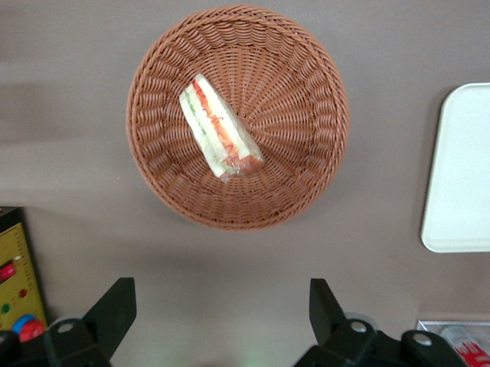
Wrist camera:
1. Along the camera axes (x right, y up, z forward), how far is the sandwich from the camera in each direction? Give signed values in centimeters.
(-3.0, 6.6, 34.4)
